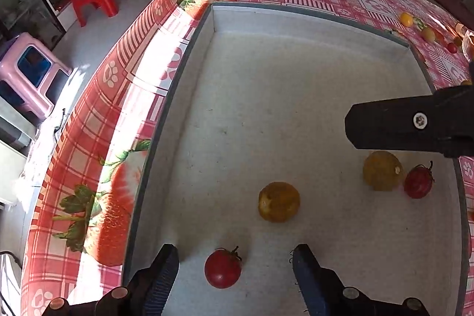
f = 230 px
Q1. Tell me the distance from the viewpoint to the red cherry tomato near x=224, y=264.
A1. About 4.5 in.

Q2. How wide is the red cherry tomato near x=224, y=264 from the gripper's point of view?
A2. About 0.8 in.

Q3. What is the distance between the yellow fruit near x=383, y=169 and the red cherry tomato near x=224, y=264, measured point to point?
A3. About 4.5 in.

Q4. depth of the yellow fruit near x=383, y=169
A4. About 4.9 in.

